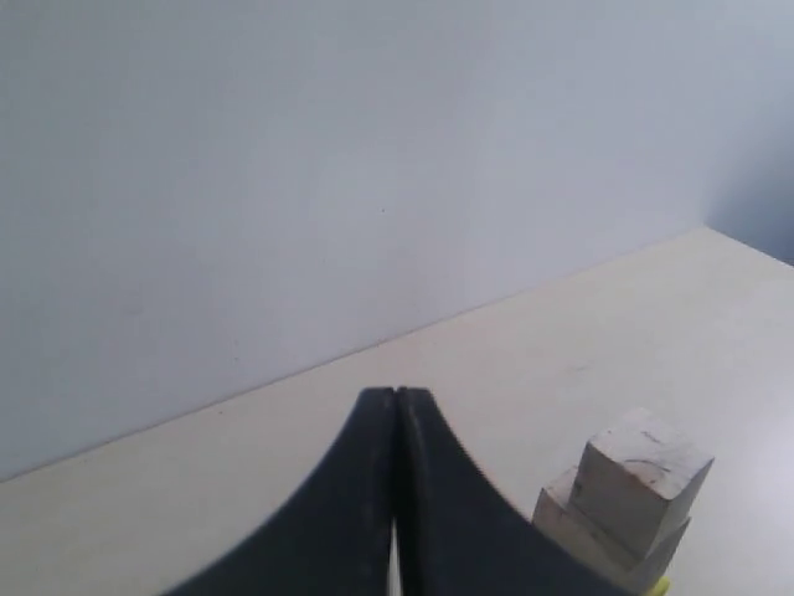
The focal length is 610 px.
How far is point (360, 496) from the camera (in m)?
0.078
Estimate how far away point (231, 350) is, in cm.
57.3
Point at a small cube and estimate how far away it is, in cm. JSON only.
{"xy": [640, 477], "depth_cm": 25.4}
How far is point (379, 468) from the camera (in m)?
0.086
